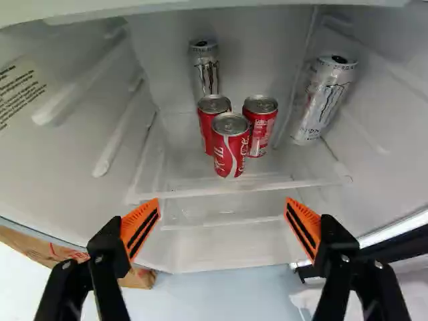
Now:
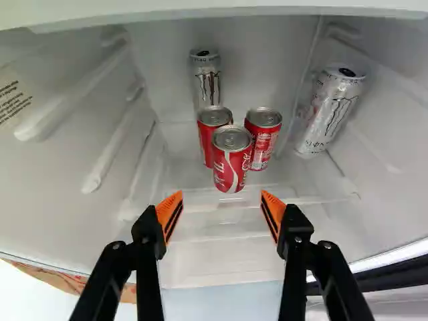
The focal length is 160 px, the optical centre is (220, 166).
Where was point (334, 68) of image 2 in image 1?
[328, 56]
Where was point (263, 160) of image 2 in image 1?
[260, 146]
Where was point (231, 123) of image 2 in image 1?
[229, 111]
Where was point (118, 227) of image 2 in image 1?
[123, 210]
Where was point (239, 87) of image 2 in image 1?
[238, 78]
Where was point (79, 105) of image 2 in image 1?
[87, 94]
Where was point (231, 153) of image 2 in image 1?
[229, 138]
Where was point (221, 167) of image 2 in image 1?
[221, 152]
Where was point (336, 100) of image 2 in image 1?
[329, 87]
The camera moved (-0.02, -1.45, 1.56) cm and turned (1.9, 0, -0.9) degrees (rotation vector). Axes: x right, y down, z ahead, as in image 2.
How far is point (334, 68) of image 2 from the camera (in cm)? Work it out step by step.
In image 1: (328, 56)
Lens distortion: small
Without the rotation = (328, 56) rotated by (-1.9, 0, 0.9) degrees = (327, 65)
Parallax in x = 327 - 334 = -7 px, too small to triangulate
Estimated depth ~ 22.7 cm
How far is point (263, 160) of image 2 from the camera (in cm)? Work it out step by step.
In image 1: (260, 146)
Lens distortion: small
Without the rotation = (260, 146) rotated by (-1.9, 0, 0.9) degrees = (260, 152)
Parallax in y = 152 - 160 = -8 px, too small to triangulate
Estimated depth ~ 28.1 cm
